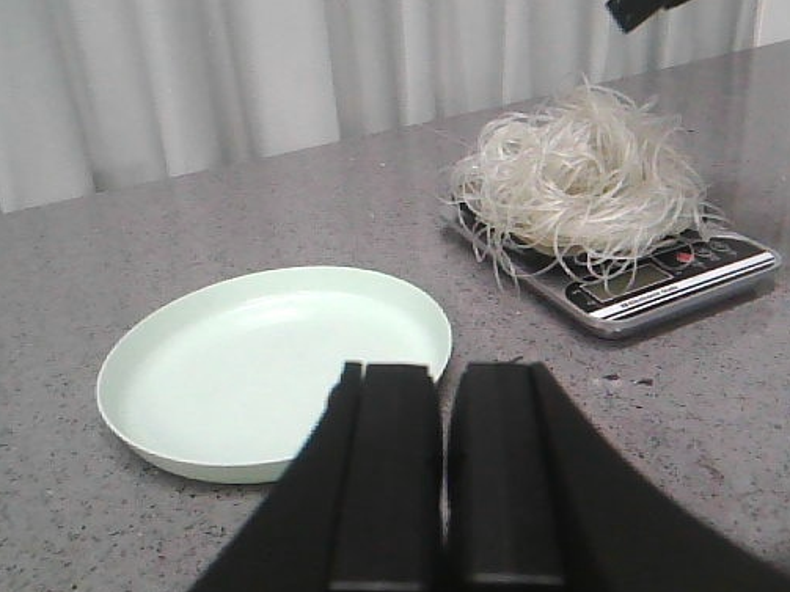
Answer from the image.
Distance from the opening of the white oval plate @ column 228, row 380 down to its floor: 1.9 cm
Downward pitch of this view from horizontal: 29°
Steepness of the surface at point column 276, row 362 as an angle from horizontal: 1°
